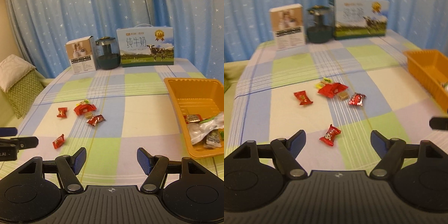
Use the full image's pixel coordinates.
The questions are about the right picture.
Operator: Give your best guess for how wide the dark red candy near x=356, y=99 is. I need it in cm.
Robot: ~3.0 centimeters.
Operator: Depth to the dark red candy near x=356, y=99, please. I need it in cm.
Robot: ~33.7 centimeters.
Operator: What's the straight distance from the dark red candy near x=356, y=99 over to the brown caramel near x=343, y=96 (cm)?
Robot: ~3.6 centimeters.
Operator: What's the camera's distance to the larger red packet near x=332, y=89 (cm)?
Robot: ~34.6 centimeters.
